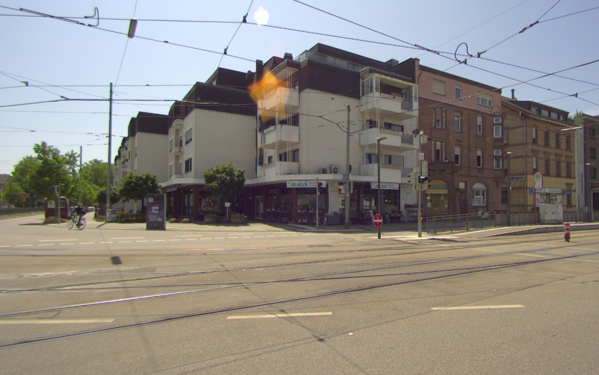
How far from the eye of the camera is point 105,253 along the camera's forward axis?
1024 centimetres

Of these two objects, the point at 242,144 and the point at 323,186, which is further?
the point at 242,144

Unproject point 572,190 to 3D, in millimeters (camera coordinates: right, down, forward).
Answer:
(39534, 362, 49457)

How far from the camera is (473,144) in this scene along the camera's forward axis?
3720 centimetres

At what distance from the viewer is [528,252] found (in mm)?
10902

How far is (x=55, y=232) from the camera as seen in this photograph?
1819 cm

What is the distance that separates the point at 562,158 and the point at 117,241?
2226 inches

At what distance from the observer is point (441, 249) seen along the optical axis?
11.6m

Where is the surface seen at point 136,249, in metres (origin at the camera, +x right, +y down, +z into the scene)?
(-5.23, 1.92, 11.10)

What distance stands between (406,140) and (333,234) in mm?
15989

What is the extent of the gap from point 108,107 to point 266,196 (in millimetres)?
16135

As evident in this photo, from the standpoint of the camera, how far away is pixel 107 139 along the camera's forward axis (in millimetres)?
31288

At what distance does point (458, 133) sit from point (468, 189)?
5866 mm

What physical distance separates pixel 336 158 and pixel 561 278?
21553 millimetres

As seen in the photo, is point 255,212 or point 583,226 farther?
point 255,212

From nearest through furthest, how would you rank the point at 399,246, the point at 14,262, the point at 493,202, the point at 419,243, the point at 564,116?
the point at 14,262
the point at 399,246
the point at 419,243
the point at 493,202
the point at 564,116

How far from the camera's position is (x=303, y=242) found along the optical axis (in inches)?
526

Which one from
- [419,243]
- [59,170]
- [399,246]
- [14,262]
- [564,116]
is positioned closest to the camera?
[14,262]

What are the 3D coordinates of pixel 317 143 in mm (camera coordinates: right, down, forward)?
(1423, -3314, 26971)

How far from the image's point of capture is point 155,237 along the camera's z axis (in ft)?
49.7

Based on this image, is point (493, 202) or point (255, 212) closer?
point (255, 212)

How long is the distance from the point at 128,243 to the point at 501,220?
2192cm

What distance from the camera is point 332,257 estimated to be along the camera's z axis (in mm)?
9678
